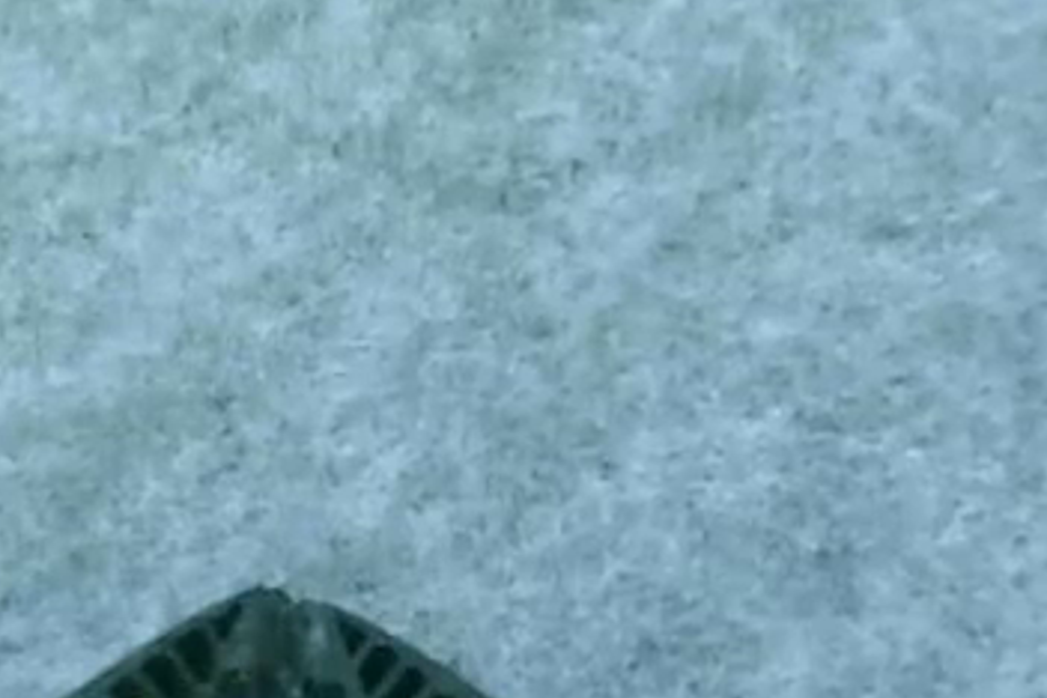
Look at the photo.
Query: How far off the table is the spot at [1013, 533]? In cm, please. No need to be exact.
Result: Its height is 0 cm.
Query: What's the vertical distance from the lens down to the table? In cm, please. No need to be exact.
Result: It's 15 cm up.
